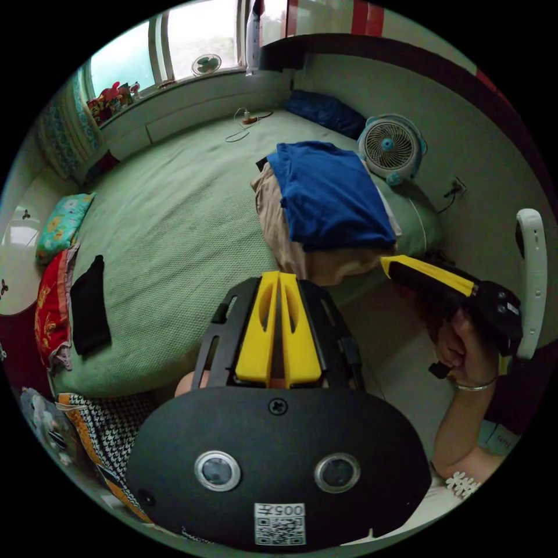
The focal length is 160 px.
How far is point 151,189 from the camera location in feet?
2.488

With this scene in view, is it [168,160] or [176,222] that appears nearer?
[176,222]

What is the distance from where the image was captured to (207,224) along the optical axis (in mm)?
636

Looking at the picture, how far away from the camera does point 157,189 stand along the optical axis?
2.462 feet

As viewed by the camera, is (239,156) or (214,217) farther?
(239,156)

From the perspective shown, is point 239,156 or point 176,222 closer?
point 176,222

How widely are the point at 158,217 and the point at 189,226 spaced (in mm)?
247

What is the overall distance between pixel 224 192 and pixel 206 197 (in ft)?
0.310

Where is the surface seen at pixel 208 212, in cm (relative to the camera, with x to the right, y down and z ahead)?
(-33.4, -32.5, 66.3)

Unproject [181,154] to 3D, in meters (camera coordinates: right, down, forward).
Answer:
(-0.805, -1.036, 0.910)

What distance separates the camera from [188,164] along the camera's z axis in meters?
0.843

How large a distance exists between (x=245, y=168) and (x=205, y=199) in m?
0.309

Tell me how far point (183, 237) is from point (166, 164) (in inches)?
35.13

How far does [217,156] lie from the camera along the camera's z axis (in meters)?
0.861

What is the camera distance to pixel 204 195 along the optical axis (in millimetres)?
704

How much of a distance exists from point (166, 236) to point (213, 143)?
0.940 metres

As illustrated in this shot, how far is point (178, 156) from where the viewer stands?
2.949 ft

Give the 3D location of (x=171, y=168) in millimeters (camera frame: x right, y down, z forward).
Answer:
(-786, -821, 836)

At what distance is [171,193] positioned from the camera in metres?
0.730

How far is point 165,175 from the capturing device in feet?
2.662

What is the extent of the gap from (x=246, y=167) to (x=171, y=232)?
56.0cm
